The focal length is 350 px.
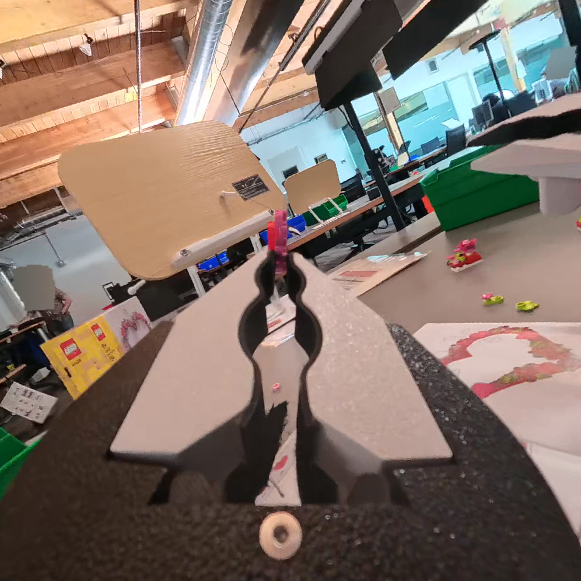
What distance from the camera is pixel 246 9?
134.14 inches

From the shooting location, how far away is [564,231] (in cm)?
41.8

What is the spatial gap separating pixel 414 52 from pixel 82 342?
0.823 meters

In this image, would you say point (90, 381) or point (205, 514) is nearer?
point (205, 514)

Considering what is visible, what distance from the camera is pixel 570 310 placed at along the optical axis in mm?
273

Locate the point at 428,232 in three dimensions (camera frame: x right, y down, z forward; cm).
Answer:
(26.9, -11.4, 70.5)

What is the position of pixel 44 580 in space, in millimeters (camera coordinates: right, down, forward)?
(-32, 37, 44)

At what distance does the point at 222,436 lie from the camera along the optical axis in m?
0.067

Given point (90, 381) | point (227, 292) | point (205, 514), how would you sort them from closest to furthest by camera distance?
point (205, 514), point (227, 292), point (90, 381)

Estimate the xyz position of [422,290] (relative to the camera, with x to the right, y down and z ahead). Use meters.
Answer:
(0.161, 0.000, 0.442)

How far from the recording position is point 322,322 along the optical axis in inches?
3.80

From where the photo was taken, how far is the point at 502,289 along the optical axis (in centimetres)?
35.3

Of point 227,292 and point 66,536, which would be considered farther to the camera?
point 227,292

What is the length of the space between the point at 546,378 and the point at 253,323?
19.6cm

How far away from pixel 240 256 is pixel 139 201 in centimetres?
358.4

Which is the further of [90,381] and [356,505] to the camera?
[90,381]

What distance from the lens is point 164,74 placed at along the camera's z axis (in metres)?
4.332

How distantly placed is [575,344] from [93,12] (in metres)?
4.036

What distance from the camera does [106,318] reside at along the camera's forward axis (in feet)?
1.518

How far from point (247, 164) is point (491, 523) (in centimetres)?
68.5

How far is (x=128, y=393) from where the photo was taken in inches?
2.90

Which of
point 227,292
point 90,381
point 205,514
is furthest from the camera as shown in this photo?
point 90,381
